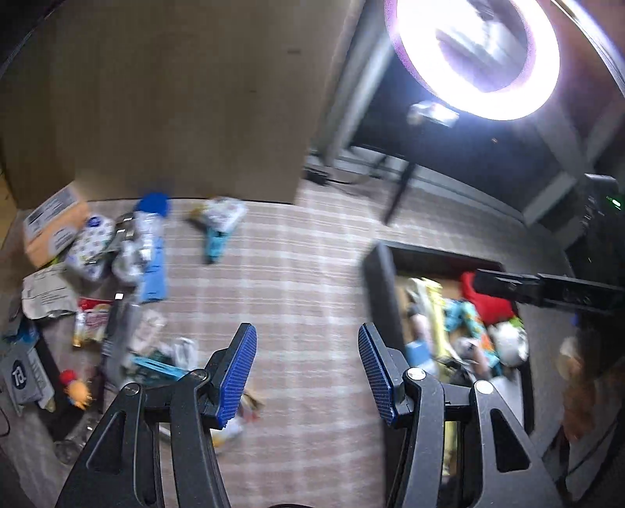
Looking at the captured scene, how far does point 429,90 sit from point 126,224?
399 mm

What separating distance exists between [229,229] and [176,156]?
11.8 cm

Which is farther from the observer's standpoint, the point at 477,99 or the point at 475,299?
the point at 475,299

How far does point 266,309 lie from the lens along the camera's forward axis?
0.828 ft

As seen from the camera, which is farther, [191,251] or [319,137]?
[319,137]

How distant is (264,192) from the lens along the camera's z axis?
1.025 ft

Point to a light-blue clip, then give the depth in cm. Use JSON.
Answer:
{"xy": [215, 242], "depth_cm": 26.4}

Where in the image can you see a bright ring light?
(477, 55)

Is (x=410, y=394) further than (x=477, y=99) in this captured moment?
No

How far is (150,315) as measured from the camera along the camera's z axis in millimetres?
204

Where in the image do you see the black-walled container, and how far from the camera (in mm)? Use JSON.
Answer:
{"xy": [377, 274], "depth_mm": 278}

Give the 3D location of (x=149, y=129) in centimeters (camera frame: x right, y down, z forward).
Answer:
(-18.6, -15.8, 20.0)

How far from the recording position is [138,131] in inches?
7.75

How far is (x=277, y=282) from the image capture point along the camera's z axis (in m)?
0.271

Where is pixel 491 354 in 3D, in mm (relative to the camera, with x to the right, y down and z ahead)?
(267, 129, 258)

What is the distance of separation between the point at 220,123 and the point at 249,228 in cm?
13.8

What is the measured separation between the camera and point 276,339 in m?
0.239

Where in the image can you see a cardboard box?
(51, 231)

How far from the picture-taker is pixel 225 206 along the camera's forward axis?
288 mm

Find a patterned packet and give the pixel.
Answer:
(88, 246)

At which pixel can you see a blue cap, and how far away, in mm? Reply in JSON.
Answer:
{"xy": [154, 204], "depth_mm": 257}

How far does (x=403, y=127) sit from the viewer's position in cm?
34.6
